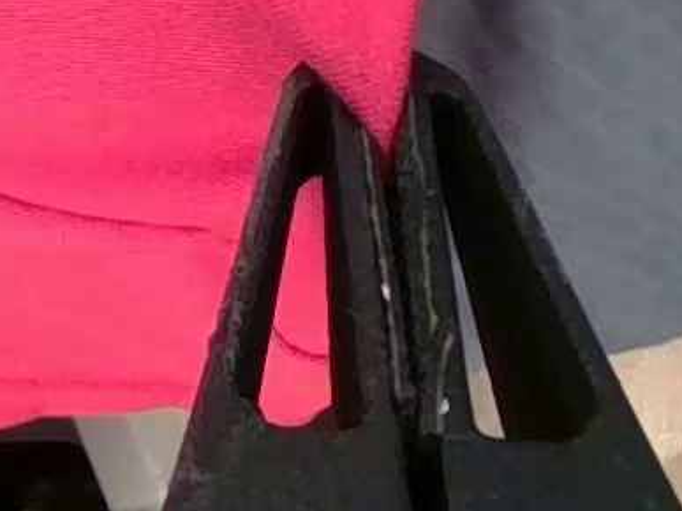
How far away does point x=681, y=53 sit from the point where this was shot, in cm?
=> 20 cm
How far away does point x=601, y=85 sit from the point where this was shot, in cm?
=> 21 cm
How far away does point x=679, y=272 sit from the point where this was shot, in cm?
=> 23 cm
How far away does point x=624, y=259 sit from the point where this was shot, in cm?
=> 23 cm
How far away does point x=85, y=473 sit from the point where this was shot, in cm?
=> 59 cm
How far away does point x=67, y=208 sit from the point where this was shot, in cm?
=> 22 cm
